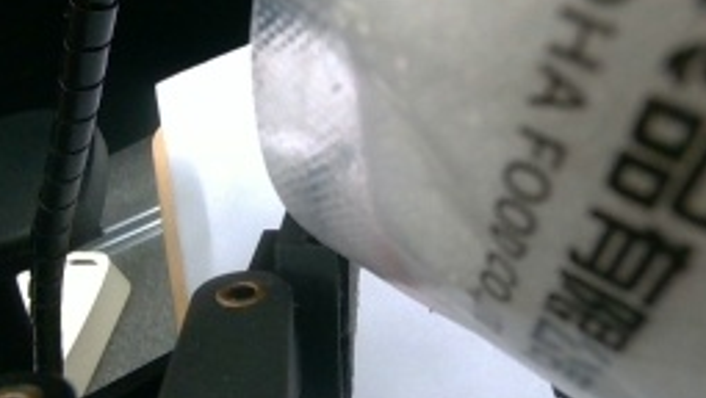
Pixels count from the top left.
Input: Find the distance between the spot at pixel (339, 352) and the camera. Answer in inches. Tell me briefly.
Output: Around 3.6 inches.
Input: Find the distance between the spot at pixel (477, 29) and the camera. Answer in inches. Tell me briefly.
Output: 2.0 inches, roughly.
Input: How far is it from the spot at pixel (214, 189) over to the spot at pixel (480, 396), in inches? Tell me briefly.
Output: approx 6.9 inches
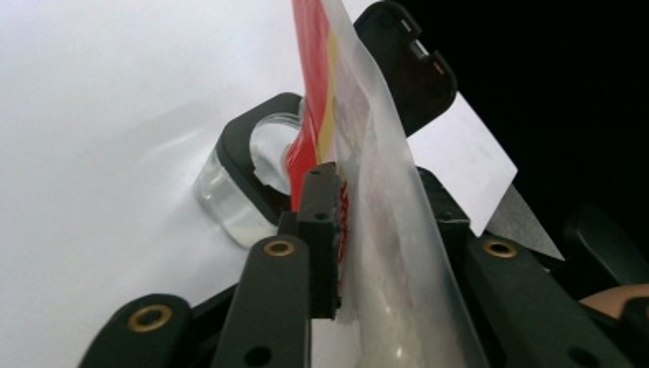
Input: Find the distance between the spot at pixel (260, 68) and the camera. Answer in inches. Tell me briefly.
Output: Around 13.2 inches.
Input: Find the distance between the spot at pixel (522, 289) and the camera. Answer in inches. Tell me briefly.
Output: 2.4 inches, roughly.
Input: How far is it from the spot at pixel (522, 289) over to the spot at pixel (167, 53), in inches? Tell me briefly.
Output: approx 12.2 inches
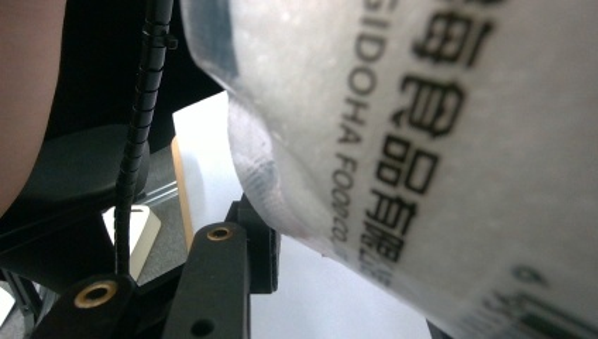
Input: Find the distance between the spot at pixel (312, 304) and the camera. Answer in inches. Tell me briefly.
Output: Around 7.7 inches.
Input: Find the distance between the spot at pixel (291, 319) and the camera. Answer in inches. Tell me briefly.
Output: 7.6 inches, roughly.
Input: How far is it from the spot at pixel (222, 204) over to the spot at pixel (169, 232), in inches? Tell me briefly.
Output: approx 39.7 inches
